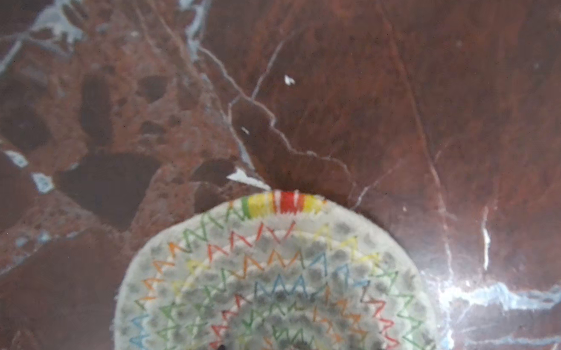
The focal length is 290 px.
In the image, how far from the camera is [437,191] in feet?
0.283

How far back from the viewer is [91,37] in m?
0.088

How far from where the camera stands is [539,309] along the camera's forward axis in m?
0.089

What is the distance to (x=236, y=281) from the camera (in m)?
0.089

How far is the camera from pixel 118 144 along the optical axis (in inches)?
3.59

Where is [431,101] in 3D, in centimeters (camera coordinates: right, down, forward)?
(4.4, -2.0, 8.3)

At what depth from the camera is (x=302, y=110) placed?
8.6 centimetres

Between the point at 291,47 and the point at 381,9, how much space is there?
0.026m

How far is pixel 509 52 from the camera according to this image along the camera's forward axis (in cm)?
8.0

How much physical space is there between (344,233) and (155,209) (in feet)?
0.197

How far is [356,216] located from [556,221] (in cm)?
6.5

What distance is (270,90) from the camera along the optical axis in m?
0.086

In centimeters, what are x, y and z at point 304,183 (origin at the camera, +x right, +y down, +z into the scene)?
(0.8, 0.3, 8.9)

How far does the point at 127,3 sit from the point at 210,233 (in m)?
0.063

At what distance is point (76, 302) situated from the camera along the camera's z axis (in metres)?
0.099

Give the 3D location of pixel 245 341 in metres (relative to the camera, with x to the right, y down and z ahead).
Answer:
(-0.012, 0.053, 0.093)

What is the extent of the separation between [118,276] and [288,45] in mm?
87
